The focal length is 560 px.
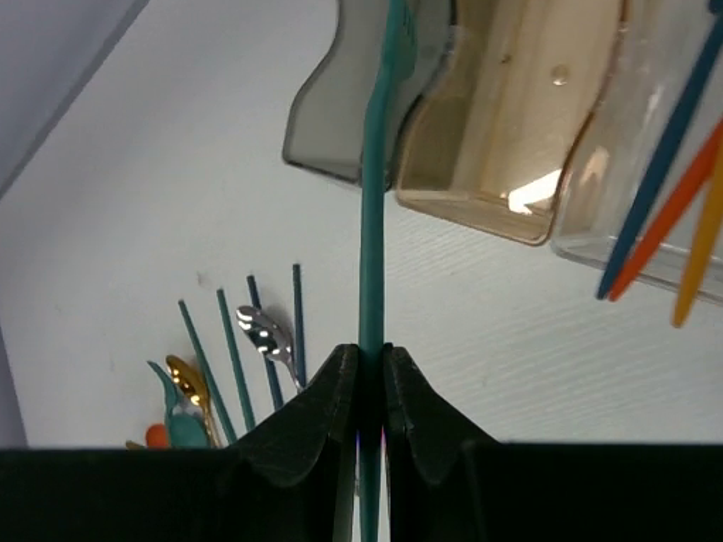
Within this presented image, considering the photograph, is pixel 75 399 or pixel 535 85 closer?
pixel 535 85

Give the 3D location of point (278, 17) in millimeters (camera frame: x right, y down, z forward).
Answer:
(-60, -184, 407)

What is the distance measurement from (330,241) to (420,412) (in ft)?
0.978

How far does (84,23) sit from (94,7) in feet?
0.081

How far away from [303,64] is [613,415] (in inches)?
11.78

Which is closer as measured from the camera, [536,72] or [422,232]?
[536,72]

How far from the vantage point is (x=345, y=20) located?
31.9 cm

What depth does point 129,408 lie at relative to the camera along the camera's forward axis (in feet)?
1.891

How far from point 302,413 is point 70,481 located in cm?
6.2

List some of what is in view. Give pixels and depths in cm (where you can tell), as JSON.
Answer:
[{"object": "dark grey container", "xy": [333, 98], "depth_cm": 32.9}, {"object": "slim teal utensil", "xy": [375, 154]}, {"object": "tan container", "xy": [518, 82], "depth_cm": 29.6}]

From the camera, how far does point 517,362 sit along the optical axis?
1.003ft

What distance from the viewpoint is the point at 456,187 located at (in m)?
0.322

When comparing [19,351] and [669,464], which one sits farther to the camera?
[19,351]

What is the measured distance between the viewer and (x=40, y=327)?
706mm

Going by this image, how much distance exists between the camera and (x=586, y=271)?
28.0 centimetres

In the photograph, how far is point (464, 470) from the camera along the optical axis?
0.038 metres

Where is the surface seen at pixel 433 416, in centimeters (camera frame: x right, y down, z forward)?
(1.2, 2.4, 9.2)

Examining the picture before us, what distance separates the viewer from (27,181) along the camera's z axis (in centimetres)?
70.3
